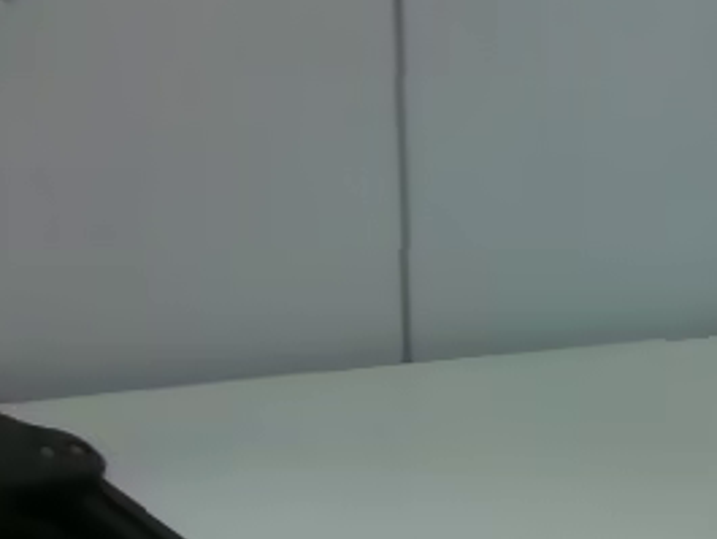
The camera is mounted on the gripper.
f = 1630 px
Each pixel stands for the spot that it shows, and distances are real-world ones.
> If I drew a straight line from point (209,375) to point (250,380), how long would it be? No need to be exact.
2 cm.
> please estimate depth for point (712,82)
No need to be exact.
85 cm.
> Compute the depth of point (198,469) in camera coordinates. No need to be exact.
70 cm.
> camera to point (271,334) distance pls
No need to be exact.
83 cm.
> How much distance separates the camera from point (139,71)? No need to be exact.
79 cm.
